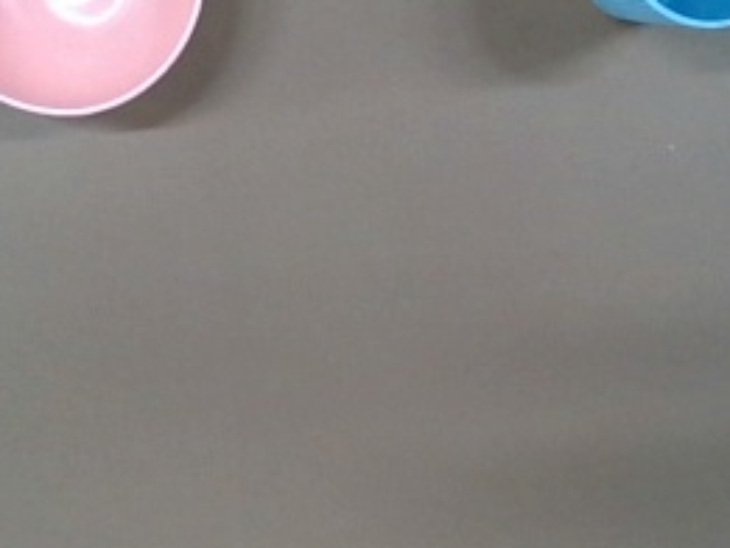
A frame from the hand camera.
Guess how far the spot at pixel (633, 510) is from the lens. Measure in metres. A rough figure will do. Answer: 0.61 m
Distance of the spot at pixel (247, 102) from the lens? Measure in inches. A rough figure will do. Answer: 22 in
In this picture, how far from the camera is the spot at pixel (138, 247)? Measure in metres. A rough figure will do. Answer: 0.57 m
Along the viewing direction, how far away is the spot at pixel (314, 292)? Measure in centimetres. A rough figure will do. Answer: 58 cm
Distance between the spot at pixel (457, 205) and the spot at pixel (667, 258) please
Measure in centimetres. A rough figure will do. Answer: 12 cm
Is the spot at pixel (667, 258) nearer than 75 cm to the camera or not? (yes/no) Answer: yes
